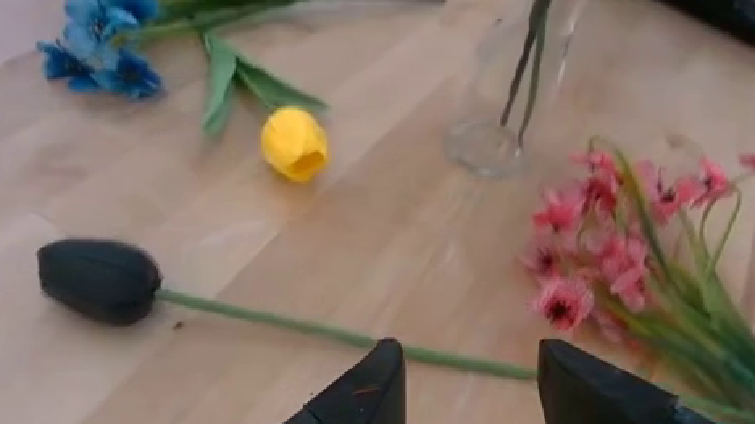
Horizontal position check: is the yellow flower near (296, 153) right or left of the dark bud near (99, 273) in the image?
right
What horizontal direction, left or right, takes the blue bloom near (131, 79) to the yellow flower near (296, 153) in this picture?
right
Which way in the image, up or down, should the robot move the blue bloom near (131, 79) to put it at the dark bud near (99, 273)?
down
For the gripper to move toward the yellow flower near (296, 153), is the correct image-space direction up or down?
up
